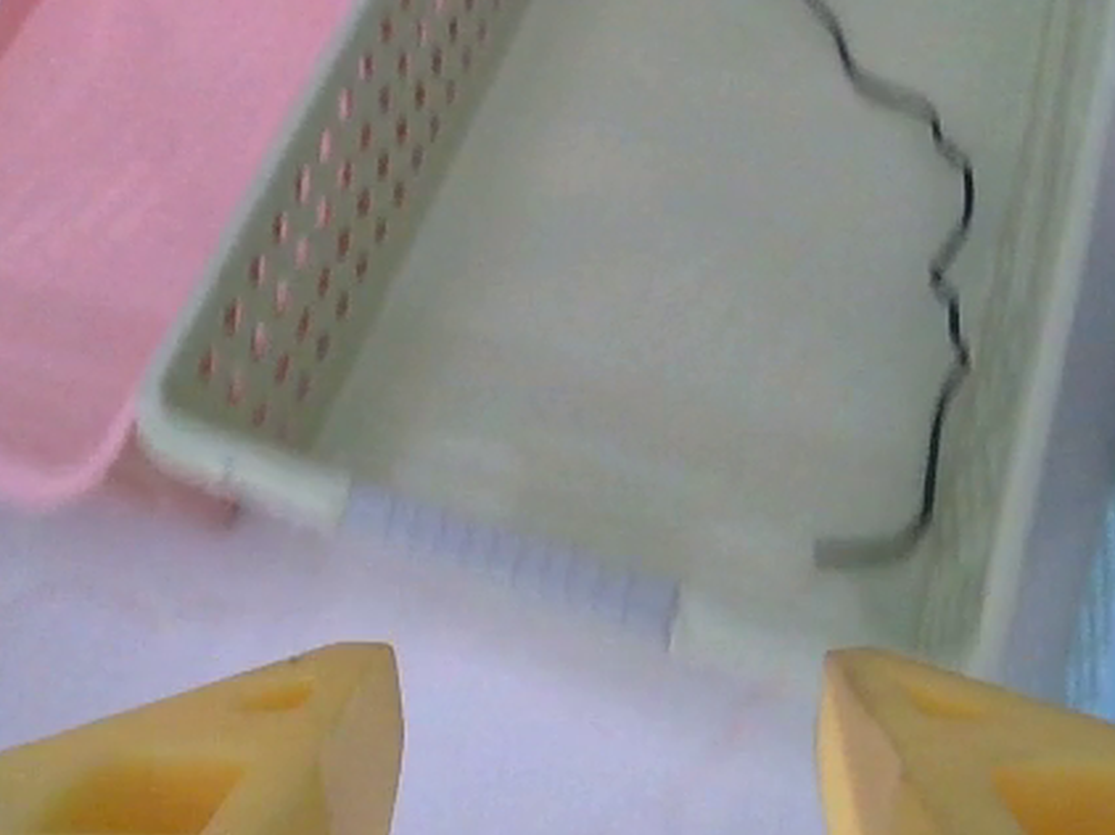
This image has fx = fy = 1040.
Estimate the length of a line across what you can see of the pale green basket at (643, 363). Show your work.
Actual size ≈ 20.9 cm
Edges: (313, 91), (1085, 245)
Size in pixels = √((1085 − 313)² + (245 − 91)²) = 787 px
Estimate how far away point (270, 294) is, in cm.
29.3
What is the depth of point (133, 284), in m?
0.373
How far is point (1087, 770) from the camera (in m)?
0.071
